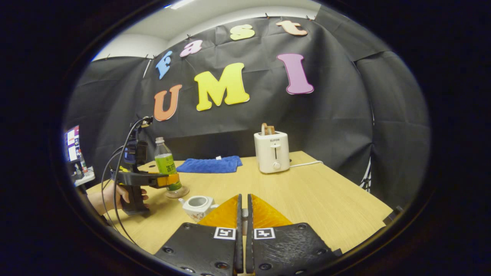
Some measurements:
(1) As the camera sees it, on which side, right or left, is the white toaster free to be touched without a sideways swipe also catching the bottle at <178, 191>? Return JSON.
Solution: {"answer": "right"}
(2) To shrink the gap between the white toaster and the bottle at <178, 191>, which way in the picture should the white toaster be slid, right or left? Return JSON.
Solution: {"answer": "left"}
